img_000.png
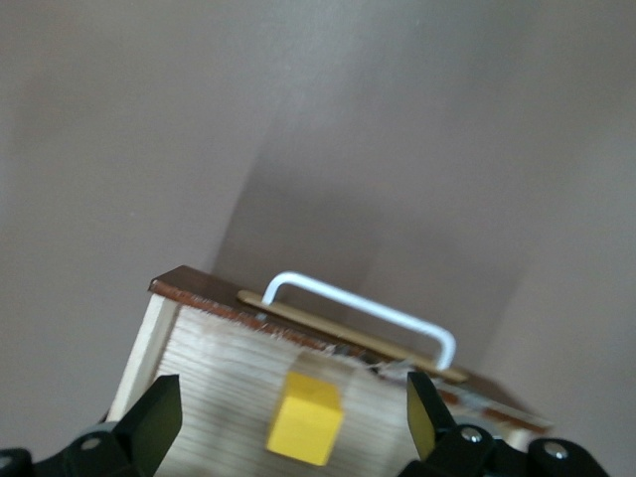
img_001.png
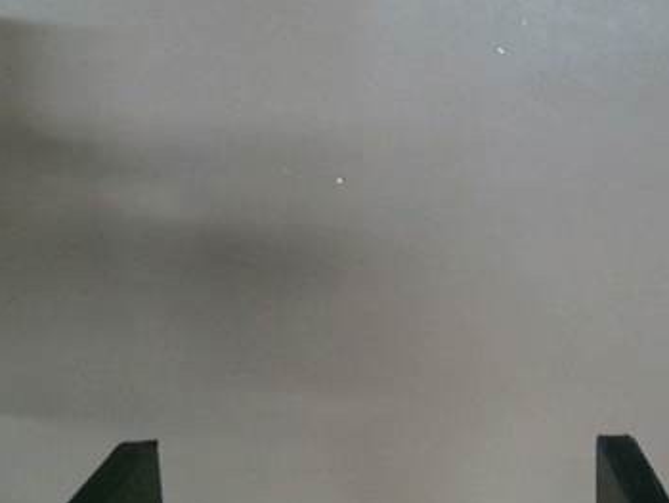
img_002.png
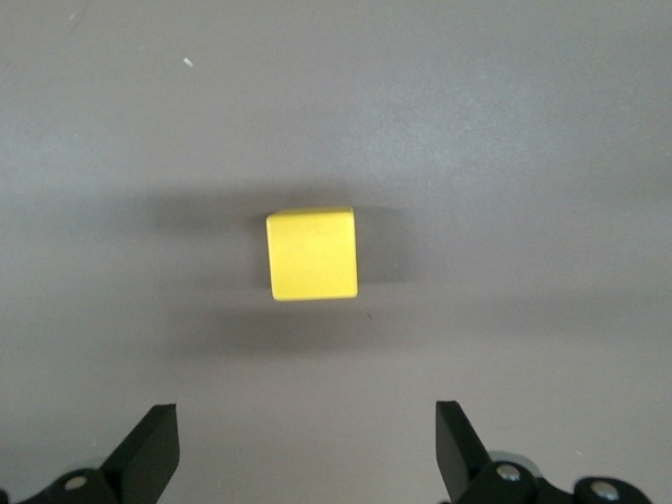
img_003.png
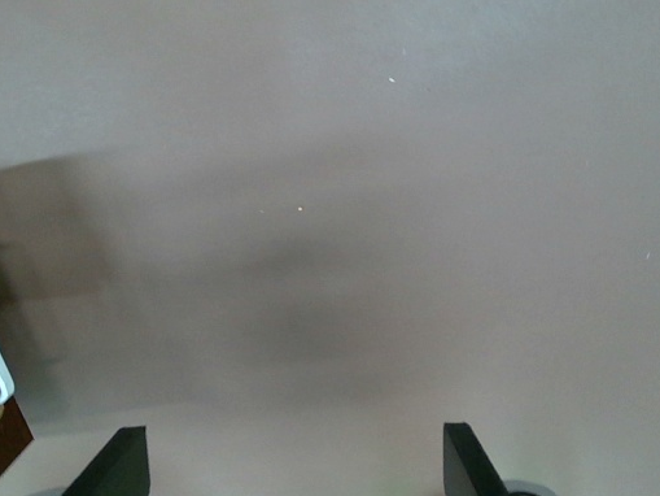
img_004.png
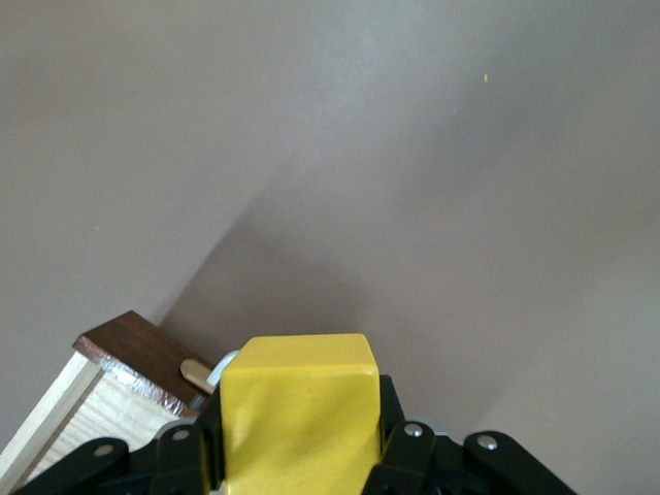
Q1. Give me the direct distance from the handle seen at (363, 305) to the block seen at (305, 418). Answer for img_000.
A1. Approximately 99 millimeters.

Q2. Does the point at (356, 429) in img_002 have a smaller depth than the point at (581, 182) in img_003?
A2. Yes.

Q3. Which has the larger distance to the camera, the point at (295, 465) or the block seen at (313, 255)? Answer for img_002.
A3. The point at (295, 465).

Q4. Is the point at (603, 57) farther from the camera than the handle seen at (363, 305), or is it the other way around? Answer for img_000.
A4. The point at (603, 57).

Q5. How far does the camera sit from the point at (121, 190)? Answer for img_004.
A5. Approximately 406 millimeters.

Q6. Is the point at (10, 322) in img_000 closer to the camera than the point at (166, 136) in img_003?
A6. Yes.

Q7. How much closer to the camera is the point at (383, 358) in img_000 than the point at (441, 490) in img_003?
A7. 384 millimeters.

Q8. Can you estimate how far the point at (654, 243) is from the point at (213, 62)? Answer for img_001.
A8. Approximately 403 millimeters.

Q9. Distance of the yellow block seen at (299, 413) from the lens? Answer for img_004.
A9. Approximately 126 millimeters.

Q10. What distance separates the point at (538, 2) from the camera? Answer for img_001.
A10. Approximately 568 millimeters.

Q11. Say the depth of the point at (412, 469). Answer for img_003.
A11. Approximately 683 millimeters.

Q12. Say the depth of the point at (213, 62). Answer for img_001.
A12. Approximately 619 millimeters.

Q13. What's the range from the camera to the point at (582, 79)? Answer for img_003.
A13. Approximately 501 millimeters.

